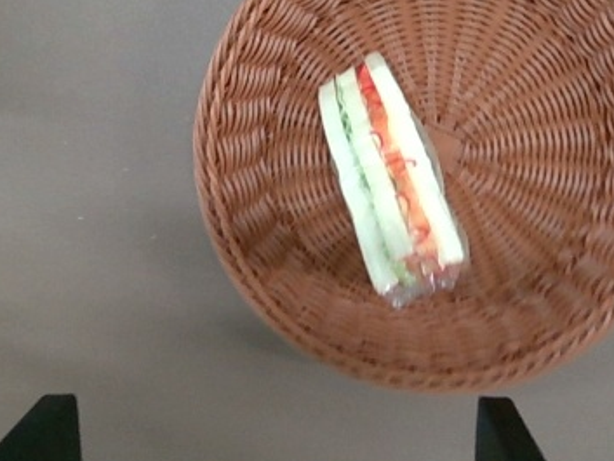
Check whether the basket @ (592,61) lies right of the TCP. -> yes
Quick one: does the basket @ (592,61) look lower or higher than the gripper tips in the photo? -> In the photo, the basket @ (592,61) appears higher than the gripper tips.
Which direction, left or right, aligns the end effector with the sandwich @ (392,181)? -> Right, no doubt.
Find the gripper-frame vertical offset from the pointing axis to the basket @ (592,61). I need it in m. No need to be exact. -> You'd move 0.09 m up.
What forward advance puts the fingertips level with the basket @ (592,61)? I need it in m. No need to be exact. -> 0.27 m in the pointing direction.
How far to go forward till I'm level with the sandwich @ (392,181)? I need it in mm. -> About 198 mm along the axis.
